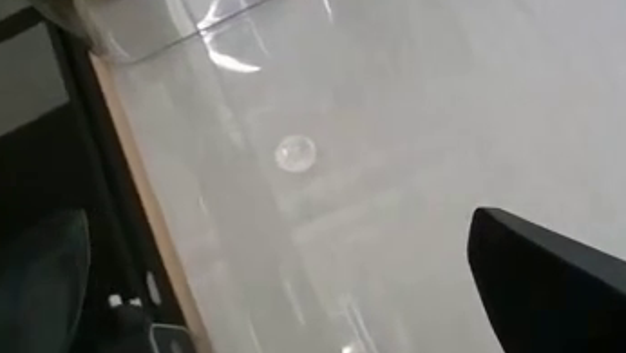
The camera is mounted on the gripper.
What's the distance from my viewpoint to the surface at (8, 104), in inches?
approximately 52.9 inches

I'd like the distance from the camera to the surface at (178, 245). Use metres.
approximately 0.303 metres

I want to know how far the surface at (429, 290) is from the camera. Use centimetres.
approximately 28.2 centimetres

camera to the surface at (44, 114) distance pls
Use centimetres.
approximately 131.4 centimetres

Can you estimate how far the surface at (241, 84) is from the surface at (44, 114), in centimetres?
approximately 115.4 centimetres

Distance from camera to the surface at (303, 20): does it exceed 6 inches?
yes

